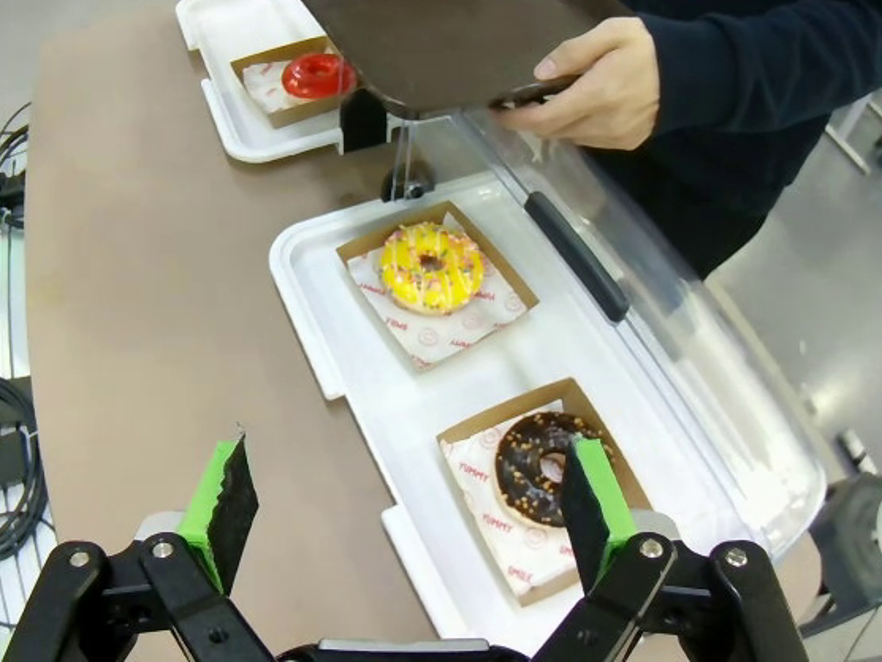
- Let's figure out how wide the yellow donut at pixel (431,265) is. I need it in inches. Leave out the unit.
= 4
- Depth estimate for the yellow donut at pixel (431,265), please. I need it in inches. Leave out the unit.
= 20
